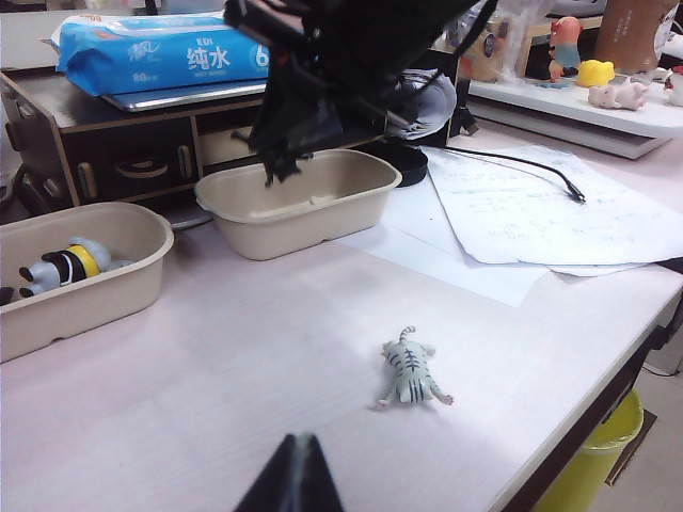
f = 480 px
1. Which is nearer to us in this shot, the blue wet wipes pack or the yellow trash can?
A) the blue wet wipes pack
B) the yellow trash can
A) the blue wet wipes pack
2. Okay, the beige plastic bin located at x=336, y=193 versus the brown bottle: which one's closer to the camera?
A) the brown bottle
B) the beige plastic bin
B) the beige plastic bin
